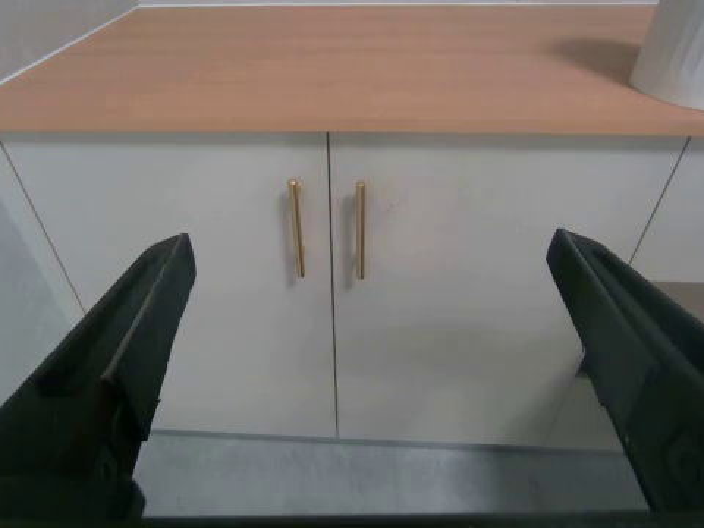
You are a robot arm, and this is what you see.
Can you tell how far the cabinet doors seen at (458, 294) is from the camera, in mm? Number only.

704

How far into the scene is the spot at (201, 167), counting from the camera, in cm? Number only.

58.0

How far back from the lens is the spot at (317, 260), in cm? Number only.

66.9

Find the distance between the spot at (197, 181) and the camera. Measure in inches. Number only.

23.2

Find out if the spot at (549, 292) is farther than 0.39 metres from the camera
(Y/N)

Y

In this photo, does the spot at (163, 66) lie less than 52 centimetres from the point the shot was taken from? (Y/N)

N

